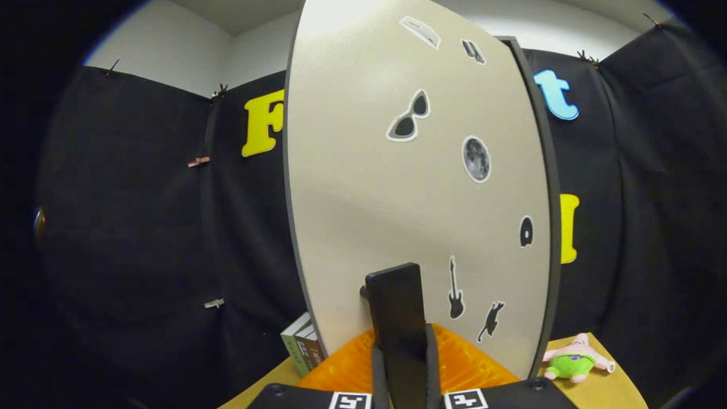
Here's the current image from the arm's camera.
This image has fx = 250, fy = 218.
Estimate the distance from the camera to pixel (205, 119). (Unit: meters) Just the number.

0.961

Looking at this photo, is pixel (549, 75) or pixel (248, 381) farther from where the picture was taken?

pixel (248, 381)

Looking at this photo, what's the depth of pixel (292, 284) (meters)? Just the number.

0.921

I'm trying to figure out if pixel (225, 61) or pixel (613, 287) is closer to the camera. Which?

pixel (613, 287)

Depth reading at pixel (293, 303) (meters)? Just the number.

0.924

